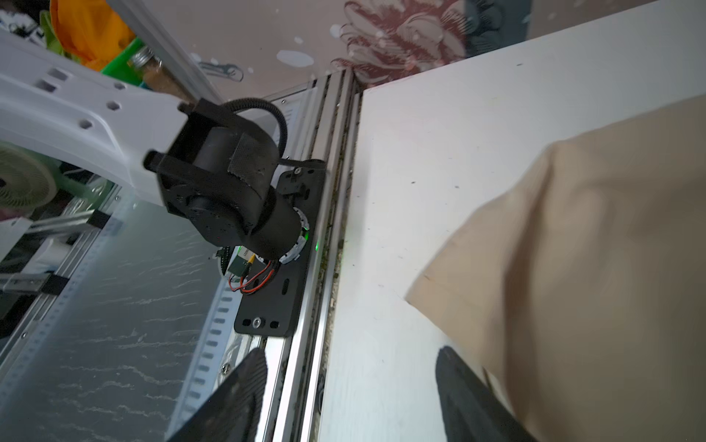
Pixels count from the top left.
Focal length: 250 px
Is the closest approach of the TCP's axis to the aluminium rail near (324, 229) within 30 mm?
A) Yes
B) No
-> B
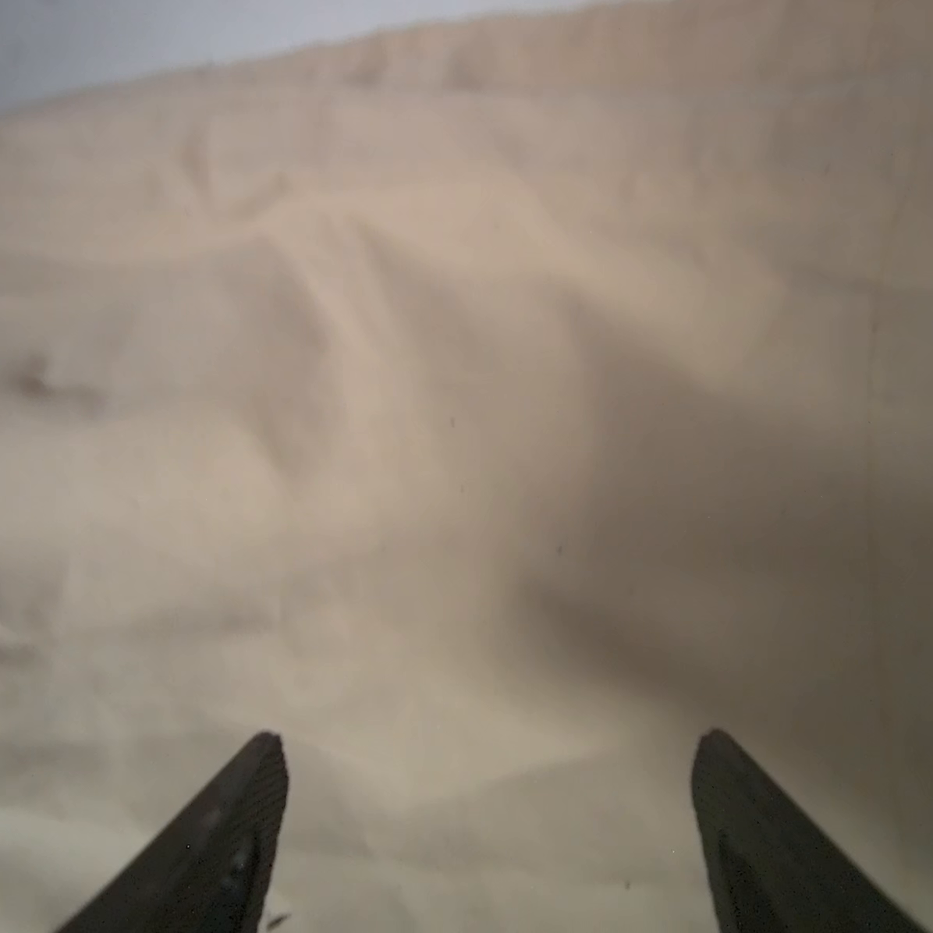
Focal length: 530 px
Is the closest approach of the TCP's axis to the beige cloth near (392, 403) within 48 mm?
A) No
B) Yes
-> B
